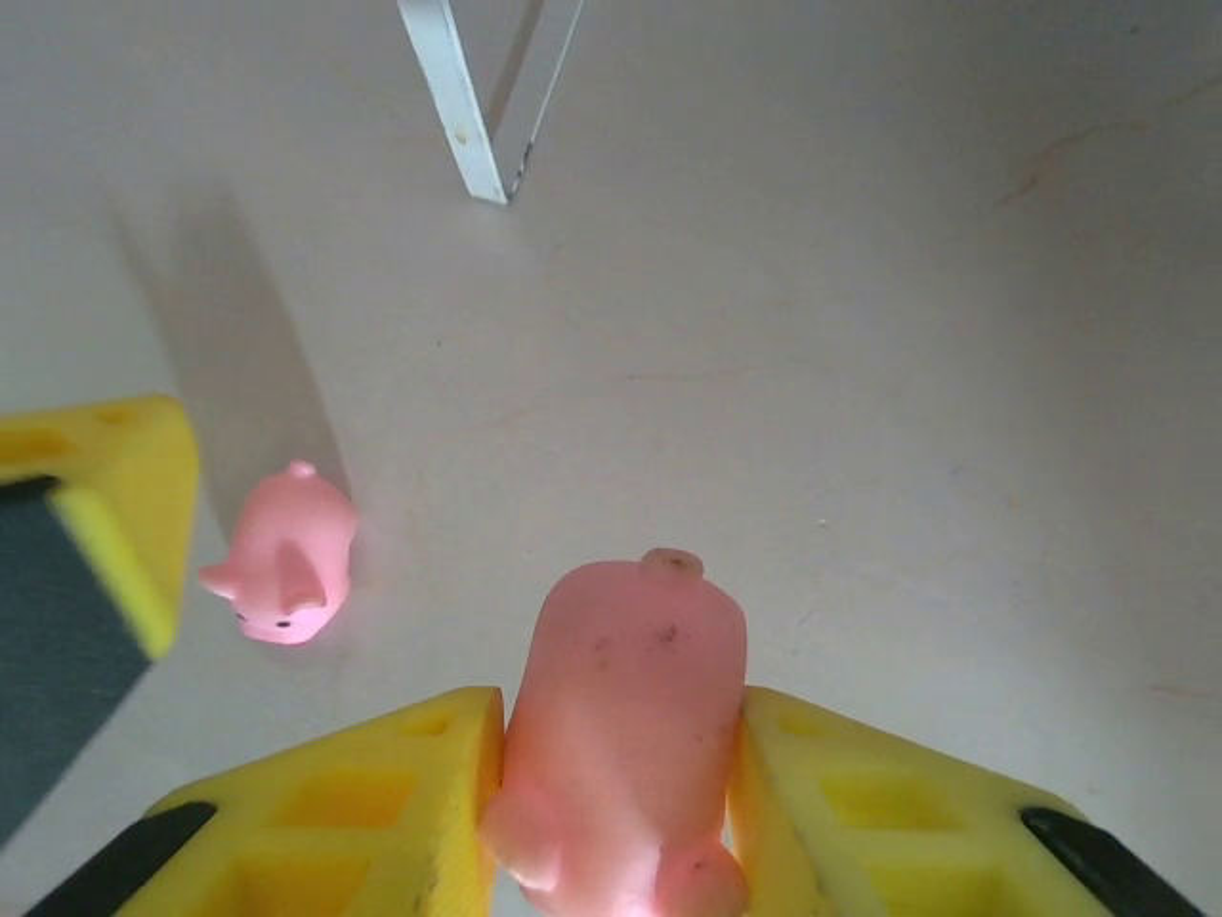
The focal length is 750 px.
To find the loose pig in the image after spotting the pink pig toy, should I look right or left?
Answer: left
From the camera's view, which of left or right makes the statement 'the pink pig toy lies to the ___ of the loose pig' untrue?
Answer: left
